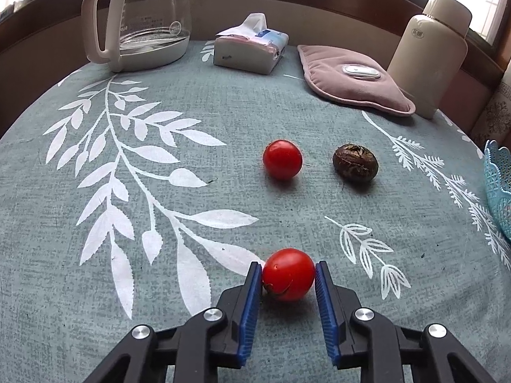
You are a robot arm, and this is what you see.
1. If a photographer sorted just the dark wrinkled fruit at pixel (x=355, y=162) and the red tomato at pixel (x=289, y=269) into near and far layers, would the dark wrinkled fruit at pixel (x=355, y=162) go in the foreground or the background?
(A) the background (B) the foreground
(A) the background
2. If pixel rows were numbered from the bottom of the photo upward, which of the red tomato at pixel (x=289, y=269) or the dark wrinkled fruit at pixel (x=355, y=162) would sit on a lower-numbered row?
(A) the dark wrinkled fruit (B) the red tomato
(B) the red tomato
